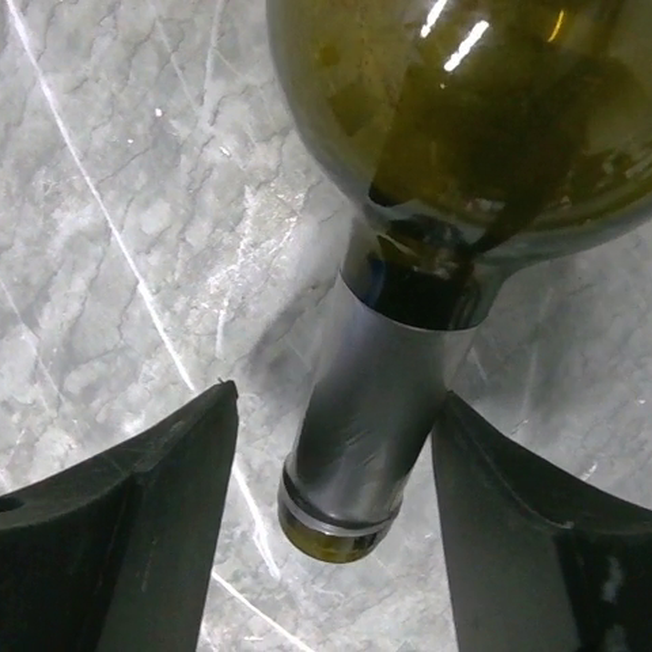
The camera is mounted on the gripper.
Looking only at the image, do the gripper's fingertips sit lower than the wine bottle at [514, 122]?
Yes
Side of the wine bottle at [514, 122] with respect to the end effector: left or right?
Right
